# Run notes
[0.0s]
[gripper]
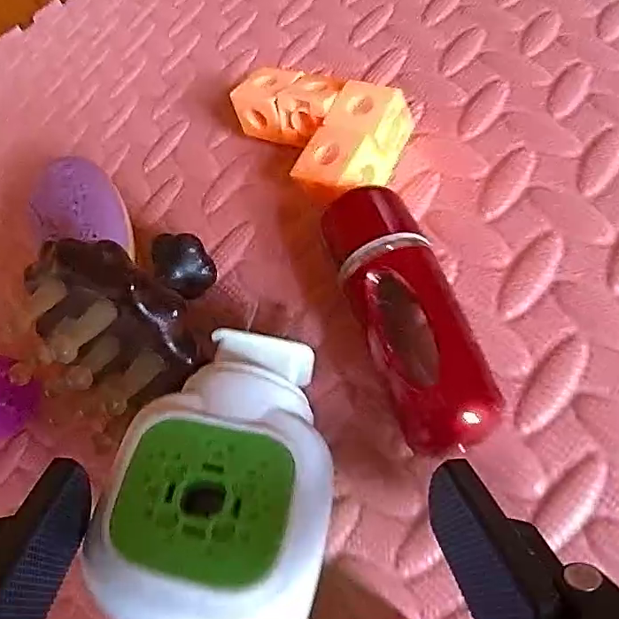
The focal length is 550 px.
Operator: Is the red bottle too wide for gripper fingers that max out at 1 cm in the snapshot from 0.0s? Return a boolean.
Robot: True
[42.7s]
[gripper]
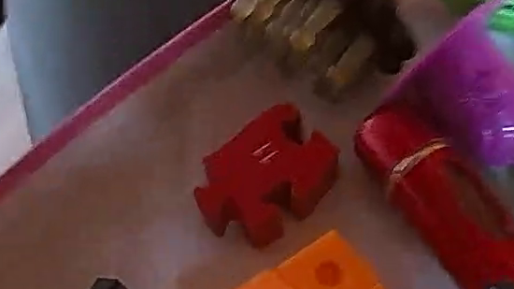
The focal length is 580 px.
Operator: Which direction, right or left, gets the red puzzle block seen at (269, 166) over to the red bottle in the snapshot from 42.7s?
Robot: Right.
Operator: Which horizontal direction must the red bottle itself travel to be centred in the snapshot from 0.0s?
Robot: Left.
